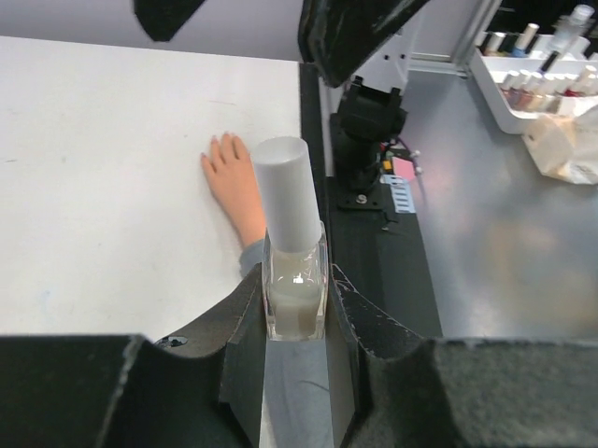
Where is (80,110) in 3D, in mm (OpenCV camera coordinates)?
(-348, -188, 573)

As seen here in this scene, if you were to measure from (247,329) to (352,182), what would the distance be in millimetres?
472

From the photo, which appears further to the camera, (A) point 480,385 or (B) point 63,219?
(B) point 63,219

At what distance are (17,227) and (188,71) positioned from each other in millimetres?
377

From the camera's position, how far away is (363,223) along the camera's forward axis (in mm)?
513

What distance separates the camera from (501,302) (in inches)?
18.66

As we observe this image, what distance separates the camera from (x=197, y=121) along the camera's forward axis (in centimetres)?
58.9

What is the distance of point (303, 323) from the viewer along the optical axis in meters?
0.121

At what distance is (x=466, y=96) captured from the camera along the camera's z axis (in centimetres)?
70.2

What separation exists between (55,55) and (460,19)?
0.746 metres

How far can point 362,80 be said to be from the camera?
1.436 feet

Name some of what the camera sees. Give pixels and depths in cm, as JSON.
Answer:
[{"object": "polish bottle", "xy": [295, 312], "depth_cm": 11.7}, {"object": "nails", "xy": [214, 138], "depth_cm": 56.2}, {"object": "metal bench", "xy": [487, 233], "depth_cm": 53.2}, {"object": "white matte table", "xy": [92, 140], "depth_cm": 54.4}]

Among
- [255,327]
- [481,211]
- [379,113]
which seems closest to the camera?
[255,327]

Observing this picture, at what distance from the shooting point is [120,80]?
2.035ft

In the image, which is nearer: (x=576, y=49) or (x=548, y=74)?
(x=548, y=74)

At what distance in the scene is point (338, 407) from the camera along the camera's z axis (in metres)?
0.092

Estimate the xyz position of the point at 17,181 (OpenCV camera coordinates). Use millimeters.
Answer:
(-385, -65, 491)

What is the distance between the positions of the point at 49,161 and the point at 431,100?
64.1 cm
